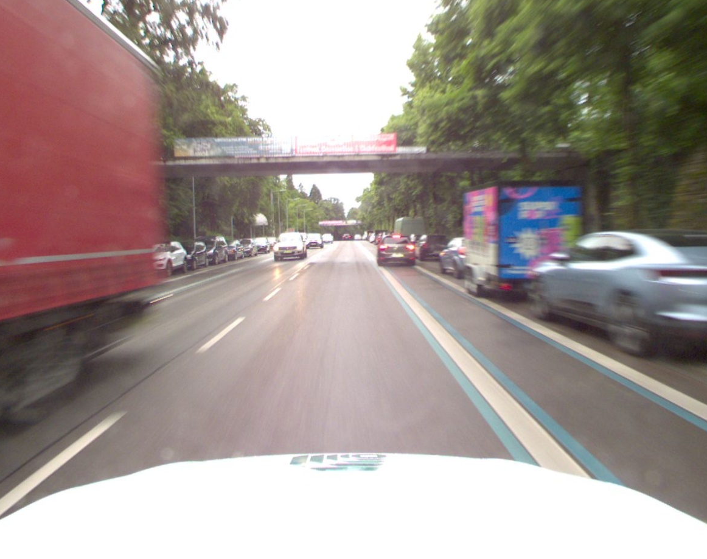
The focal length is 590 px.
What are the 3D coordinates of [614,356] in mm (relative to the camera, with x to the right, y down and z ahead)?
(3103, 882, 7323)

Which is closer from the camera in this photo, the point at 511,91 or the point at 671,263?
the point at 671,263

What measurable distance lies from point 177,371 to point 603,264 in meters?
5.72

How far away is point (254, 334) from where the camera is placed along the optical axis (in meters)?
9.09

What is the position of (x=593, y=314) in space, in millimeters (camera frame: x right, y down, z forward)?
(3319, 454, 8472)

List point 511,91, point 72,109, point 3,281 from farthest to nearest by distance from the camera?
point 511,91
point 72,109
point 3,281

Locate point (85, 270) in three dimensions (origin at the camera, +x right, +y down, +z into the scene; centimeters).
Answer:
(-270, -9, 580)

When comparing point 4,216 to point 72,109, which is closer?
point 4,216

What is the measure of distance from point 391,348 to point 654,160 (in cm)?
2038

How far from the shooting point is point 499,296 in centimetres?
1383

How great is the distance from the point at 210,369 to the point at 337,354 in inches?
63.8

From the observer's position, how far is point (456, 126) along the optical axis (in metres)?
23.4

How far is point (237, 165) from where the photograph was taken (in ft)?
95.2

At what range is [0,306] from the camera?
433 cm

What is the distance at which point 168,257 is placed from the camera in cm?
854

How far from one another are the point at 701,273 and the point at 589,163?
24.3 m

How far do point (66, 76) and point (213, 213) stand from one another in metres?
49.0

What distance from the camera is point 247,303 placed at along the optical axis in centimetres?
1327

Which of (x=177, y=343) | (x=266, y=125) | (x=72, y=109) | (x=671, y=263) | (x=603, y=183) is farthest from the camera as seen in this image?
(x=266, y=125)

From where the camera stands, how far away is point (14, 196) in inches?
180

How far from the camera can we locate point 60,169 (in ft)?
17.6

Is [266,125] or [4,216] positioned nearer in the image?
[4,216]

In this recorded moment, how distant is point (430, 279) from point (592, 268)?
10528 millimetres
